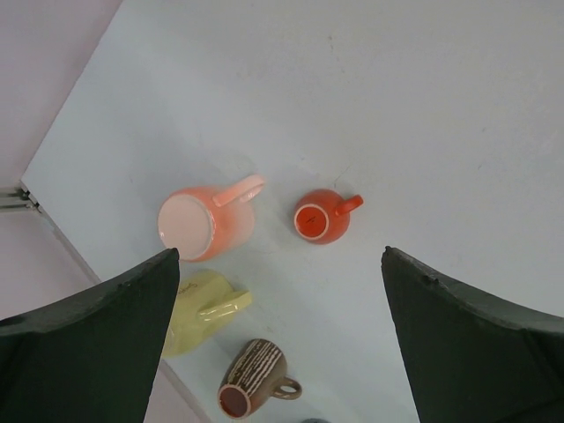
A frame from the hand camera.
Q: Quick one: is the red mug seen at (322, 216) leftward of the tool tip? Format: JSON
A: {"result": false}
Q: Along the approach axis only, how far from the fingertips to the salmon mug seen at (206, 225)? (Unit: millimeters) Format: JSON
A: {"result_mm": 141}
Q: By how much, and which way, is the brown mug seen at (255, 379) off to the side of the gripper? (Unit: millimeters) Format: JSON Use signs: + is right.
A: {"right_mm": -32}
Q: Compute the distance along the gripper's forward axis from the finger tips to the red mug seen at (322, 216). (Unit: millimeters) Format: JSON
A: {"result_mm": 144}
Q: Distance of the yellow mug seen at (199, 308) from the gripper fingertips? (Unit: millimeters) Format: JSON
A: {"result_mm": 274}
